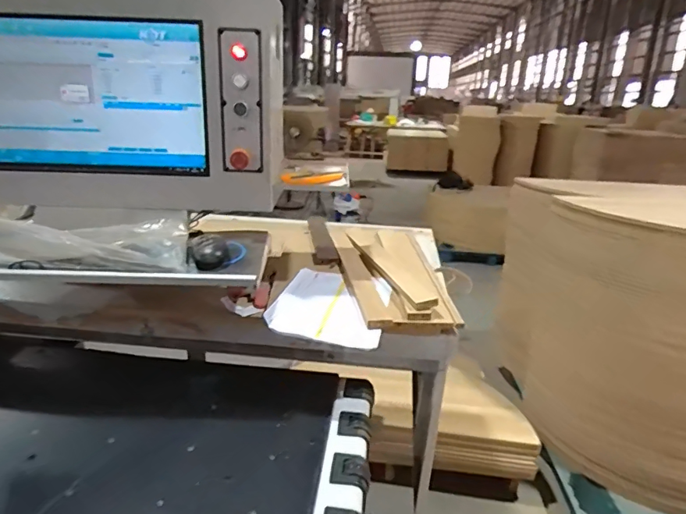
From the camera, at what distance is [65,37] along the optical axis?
0.813 meters

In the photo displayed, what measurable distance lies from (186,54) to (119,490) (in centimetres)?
72.3

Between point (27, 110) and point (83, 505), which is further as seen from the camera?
point (27, 110)

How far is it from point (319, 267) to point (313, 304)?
174mm

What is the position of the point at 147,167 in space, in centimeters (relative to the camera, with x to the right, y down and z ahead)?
(-37.1, -17.1, 90.1)

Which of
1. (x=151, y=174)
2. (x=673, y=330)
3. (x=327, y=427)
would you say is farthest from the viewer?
(x=673, y=330)

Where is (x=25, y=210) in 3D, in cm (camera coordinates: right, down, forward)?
(-64.3, -9.4, 96.0)

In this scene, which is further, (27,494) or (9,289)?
(9,289)

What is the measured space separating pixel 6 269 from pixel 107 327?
0.224m

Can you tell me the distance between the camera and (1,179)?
894 millimetres

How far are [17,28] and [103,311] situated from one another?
0.516 metres

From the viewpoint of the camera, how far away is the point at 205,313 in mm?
947

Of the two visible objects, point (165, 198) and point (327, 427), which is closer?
point (327, 427)

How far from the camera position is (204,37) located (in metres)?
0.870

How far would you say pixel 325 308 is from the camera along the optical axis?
0.924 metres

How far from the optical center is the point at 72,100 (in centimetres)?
86.3

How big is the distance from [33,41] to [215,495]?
80.3 cm

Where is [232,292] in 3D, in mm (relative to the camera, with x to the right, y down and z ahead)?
(-219, 70, 949)

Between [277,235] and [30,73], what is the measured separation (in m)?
0.705

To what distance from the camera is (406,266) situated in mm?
1058

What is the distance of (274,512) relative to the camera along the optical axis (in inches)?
25.54

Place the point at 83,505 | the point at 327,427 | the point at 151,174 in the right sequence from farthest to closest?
1. the point at 151,174
2. the point at 327,427
3. the point at 83,505

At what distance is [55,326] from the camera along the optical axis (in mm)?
929
